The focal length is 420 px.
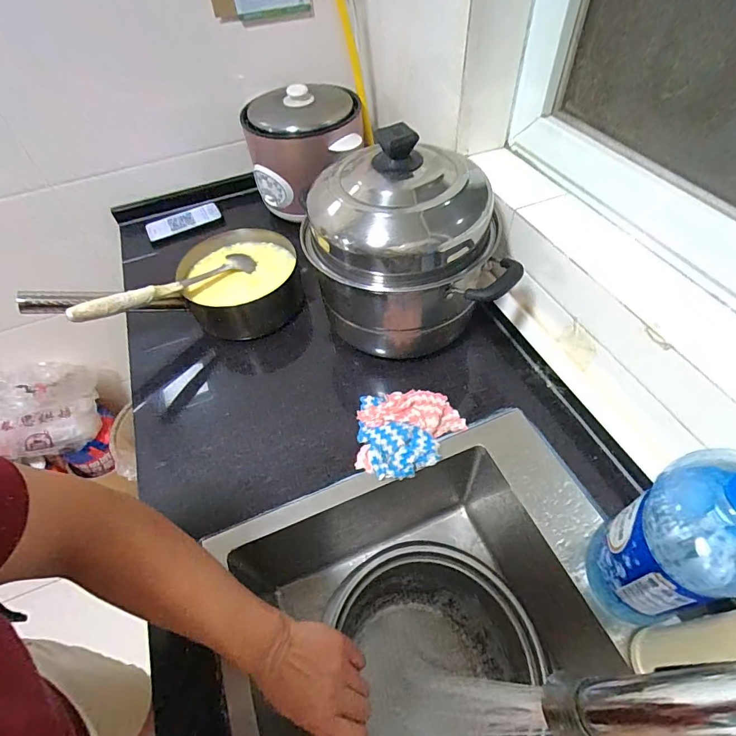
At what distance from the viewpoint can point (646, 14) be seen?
1.672 feet

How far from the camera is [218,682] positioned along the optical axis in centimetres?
41.9

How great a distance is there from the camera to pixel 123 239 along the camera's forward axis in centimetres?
97.9

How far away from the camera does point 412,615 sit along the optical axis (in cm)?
54.2

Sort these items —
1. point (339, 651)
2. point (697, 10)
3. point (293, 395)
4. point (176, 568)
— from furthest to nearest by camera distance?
point (293, 395) > point (697, 10) > point (339, 651) > point (176, 568)

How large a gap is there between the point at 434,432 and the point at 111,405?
1080 millimetres

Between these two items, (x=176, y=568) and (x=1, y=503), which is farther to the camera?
(x=176, y=568)

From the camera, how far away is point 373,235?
1.644 ft

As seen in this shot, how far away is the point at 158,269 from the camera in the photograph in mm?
1041

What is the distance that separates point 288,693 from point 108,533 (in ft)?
0.697

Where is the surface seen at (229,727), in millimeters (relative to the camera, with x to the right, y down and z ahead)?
(-132, 344, 402)

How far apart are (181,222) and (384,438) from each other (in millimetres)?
705

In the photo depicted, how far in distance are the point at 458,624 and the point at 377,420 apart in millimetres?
274

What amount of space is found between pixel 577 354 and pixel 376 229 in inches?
12.17

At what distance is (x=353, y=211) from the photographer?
53.0 centimetres

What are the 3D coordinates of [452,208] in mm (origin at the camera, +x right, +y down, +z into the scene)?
(100, -189, 500)

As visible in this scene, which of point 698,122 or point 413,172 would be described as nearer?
point 413,172

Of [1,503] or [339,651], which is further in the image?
[339,651]

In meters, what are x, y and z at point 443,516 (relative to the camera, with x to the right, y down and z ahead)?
(0.123, 0.241, 0.684)

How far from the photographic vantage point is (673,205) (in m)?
0.676

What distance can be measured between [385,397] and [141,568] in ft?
1.169

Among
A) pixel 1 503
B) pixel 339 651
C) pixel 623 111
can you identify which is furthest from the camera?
pixel 623 111

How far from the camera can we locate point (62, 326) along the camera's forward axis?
1.111 m
